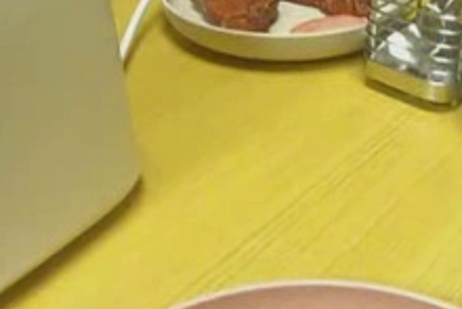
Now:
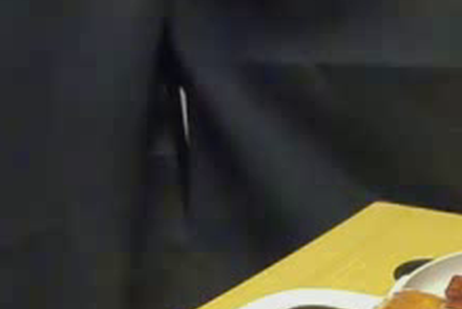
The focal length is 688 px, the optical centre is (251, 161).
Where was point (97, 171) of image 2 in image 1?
out of view
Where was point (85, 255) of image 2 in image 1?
out of view
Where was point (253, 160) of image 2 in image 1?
out of view
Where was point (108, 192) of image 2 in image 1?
out of view
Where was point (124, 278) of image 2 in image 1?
out of view
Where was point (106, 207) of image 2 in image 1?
out of view
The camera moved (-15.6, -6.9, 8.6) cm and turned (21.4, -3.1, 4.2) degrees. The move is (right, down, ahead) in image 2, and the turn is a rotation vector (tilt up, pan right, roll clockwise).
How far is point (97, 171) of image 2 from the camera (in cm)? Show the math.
Match in image 1: out of view, so can't triangulate
Depth by eye ~ 98.2 cm
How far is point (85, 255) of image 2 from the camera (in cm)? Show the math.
Match in image 1: out of view, so can't triangulate
Depth by eye ~ 97.4 cm
